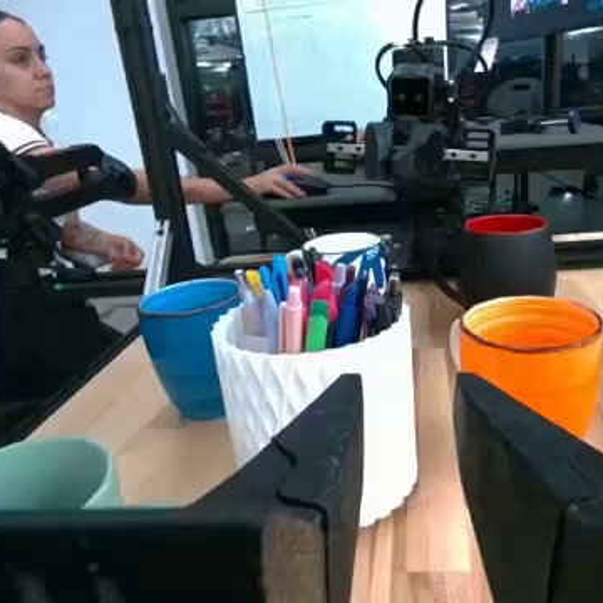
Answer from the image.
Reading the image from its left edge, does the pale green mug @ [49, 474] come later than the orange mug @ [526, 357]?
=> no
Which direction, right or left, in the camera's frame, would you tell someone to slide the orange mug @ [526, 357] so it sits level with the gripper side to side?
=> left
